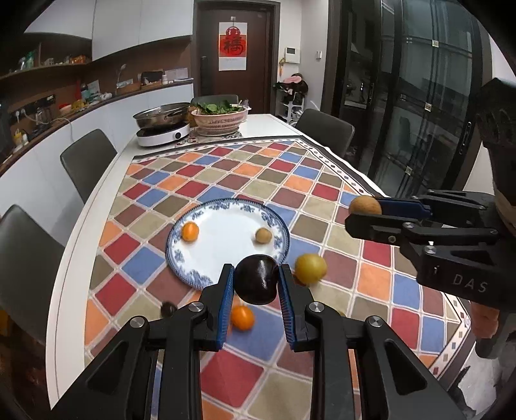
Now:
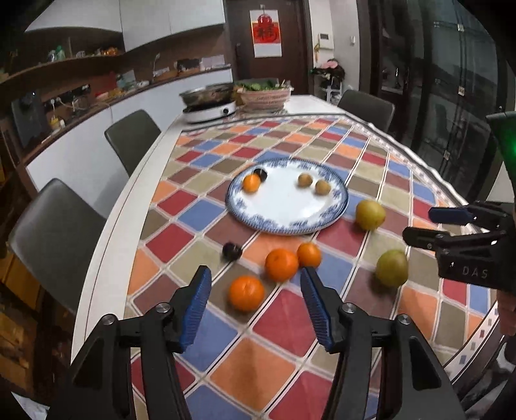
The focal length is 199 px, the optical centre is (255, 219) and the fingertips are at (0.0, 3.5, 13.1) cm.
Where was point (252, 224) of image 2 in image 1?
[188, 280]
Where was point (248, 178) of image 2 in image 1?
[187, 226]
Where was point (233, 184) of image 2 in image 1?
[174, 231]
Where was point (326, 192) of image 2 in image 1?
[267, 241]
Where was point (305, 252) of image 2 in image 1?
[237, 315]
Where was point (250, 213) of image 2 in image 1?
[187, 268]
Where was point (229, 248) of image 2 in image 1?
[166, 308]
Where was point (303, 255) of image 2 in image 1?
[235, 318]
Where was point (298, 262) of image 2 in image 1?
[231, 326]
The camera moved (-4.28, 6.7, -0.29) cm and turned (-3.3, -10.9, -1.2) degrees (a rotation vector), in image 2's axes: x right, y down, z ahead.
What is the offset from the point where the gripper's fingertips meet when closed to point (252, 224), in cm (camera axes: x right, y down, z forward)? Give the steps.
Match in image 1: (188, 280)
Lens distortion: too large to triangulate
Estimated depth ≈ 29.5 cm
Right of the camera ≈ -0.5 cm
Down from the camera ≈ 0.6 cm
From the fingertips = (right, down, depth) - fingertips = (-0.5, 0.6, 29.5) - (0.0, 3.5, 13.1) = (-0.5, -2.9, 16.4) cm
Between the fingers? no
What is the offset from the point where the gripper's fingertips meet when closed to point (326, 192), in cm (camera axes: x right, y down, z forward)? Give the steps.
Match in image 1: (267, 241)
Lens distortion: small
With the camera's turn undone = (267, 241) rotated by (3.3, 10.9, 1.2) degrees = (305, 231)
Disparity in y = 231 - 192 = 39 px
Pixels from centre = 231 - 219 = 12 px
Depth = (focal length * move down - pixels from centre * move ahead) / disparity = (199 * 6.7 - 12 * (-0.29)) / 39 = (1333.3 - (-3.48)) / 39 = 1336.78 / 39 = 34.3 cm
Right of the camera ≈ 12.9 cm
Down from the camera ≈ -4.9 cm
From the fingertips = (right, down, depth) - fingertips = (12.9, -4.9, 34.3) - (0.0, 3.5, 13.1) = (12.9, -8.4, 21.2) cm
Between the fingers? no
